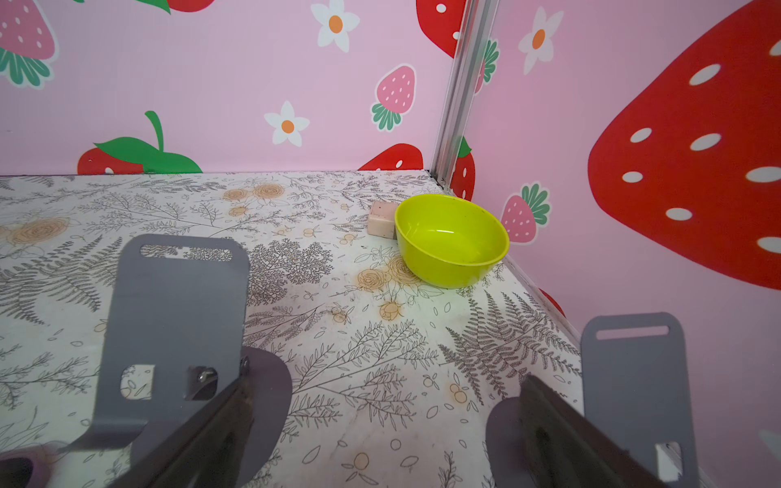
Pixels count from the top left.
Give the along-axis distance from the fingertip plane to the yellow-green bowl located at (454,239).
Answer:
8.6in
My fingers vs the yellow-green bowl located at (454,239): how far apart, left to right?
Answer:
Right: 3.2in
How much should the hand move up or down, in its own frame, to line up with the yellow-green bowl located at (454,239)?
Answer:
Down: 2.2in
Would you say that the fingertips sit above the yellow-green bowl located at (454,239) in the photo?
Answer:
No
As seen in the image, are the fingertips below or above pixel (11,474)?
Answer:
Above
